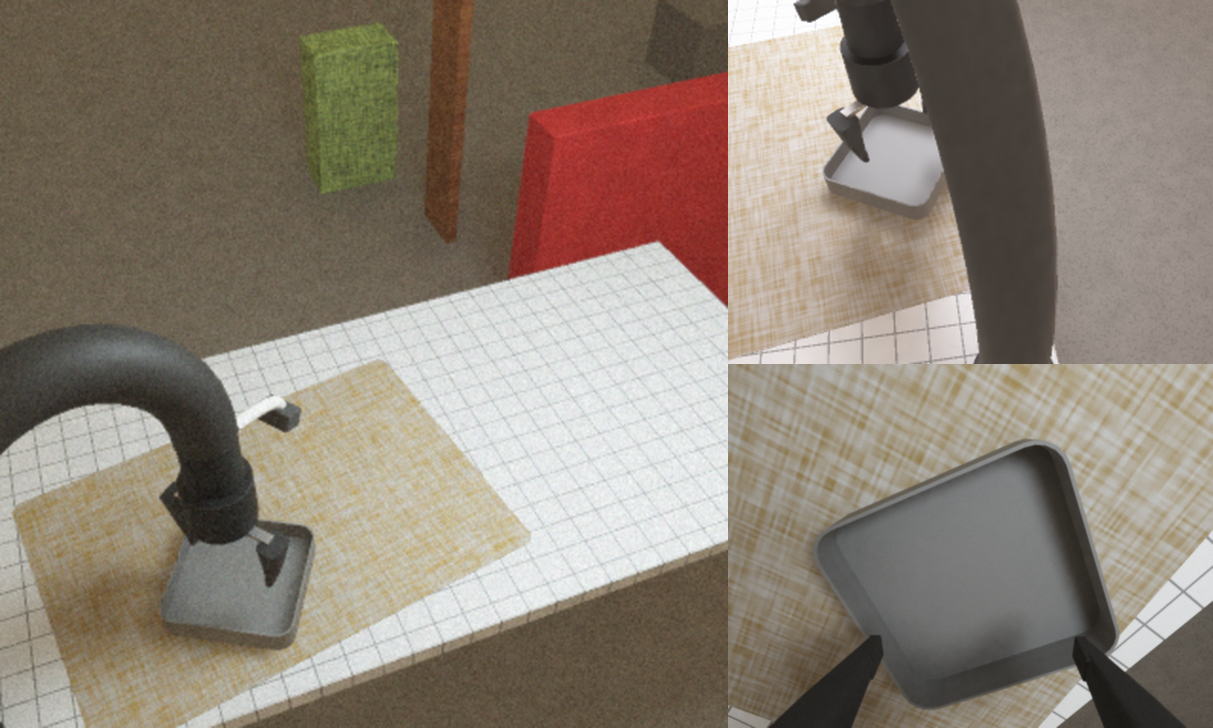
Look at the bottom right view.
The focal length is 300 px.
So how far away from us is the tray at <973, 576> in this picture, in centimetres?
About 21.5 cm from the camera.
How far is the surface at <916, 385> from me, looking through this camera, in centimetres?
Close to 17.4 cm.
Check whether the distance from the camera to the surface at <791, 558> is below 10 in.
Yep.
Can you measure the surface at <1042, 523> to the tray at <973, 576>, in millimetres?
Best guess: 61 mm.
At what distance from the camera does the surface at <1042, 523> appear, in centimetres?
It's roughly 20.1 cm from the lens.
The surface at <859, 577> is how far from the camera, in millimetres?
Its depth is about 216 mm.
